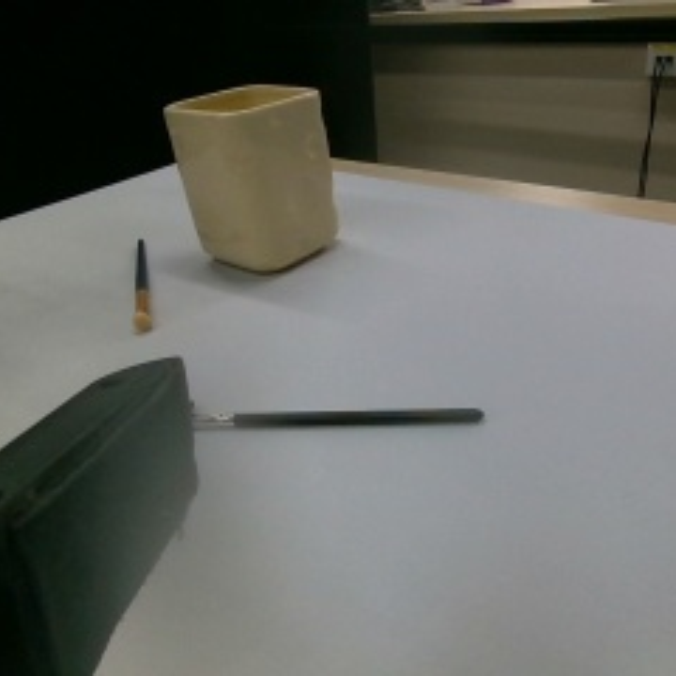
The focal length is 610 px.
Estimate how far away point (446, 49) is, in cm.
161.6
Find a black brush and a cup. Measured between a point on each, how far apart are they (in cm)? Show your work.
Black brush: pixel (339, 418), depth ~ 28.1 cm
Cup: pixel (254, 176), depth ~ 38.5 cm
Gap in the image plane ~ 15.6 cm
Depth gap = 38.5 - 28.1 = 10.4 cm
Straight-line distance = sqrt(gap in the image plane**2 + depth gap**2) = sqrt(15.6**2 + 10.4**2) = 18.7 cm
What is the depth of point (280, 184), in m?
0.397
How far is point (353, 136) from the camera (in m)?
1.308
